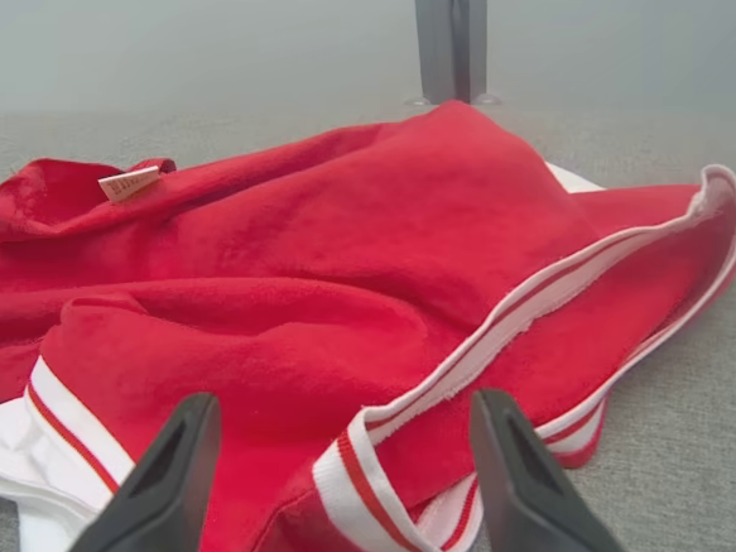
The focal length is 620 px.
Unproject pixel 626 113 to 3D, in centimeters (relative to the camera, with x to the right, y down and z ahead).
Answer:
(15.0, -9.4, 38.4)

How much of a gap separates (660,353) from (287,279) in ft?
0.45

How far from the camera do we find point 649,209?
230 mm

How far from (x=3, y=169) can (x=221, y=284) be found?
0.910 ft

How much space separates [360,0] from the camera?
2.199 ft

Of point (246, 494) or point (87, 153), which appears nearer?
point (246, 494)

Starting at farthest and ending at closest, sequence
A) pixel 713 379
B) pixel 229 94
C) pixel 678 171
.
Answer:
pixel 229 94 → pixel 678 171 → pixel 713 379

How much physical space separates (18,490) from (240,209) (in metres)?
0.14

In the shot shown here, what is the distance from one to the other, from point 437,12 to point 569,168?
39.0cm

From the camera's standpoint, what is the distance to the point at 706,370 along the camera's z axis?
21.4 cm

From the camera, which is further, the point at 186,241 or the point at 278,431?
the point at 186,241

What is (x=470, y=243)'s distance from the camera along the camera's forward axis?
8.78 inches

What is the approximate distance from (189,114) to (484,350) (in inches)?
14.11

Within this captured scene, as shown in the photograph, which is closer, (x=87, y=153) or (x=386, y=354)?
(x=386, y=354)

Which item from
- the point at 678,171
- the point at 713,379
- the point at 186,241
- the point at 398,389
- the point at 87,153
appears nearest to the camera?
the point at 398,389

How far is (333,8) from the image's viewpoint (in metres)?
0.68

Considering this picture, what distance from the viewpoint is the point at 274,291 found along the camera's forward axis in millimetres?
235

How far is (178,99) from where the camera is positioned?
82.2cm

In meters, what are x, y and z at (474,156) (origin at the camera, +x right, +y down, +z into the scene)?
(0.036, -0.041, 0.224)

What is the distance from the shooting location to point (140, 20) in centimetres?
76.8

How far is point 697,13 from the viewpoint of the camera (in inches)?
23.09

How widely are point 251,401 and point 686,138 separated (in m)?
0.28

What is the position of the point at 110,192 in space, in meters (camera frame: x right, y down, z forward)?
(-0.112, -0.036, 0.271)
